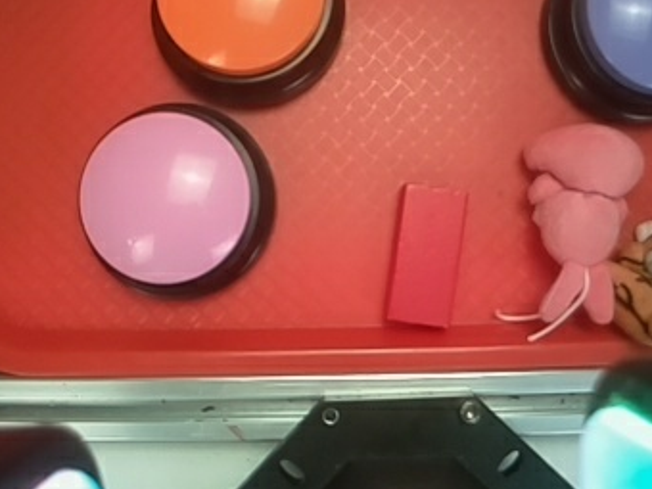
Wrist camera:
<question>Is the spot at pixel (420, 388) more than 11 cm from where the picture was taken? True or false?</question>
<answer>True.</answer>
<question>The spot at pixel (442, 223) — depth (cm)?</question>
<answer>The spot at pixel (442, 223) has a depth from the camera of 27.6 cm.</answer>
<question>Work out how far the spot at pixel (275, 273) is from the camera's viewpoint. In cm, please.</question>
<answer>Along the camera's viewing axis, the spot at pixel (275, 273) is 29.0 cm out.</answer>
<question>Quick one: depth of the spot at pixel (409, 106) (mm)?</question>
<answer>The depth of the spot at pixel (409, 106) is 291 mm.</answer>
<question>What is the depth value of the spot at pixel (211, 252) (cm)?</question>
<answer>The z-distance from the camera to the spot at pixel (211, 252) is 25.8 cm.</answer>
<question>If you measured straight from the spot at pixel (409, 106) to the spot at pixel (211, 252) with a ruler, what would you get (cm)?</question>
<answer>The vector from the spot at pixel (409, 106) to the spot at pixel (211, 252) has a length of 11.3 cm.</answer>
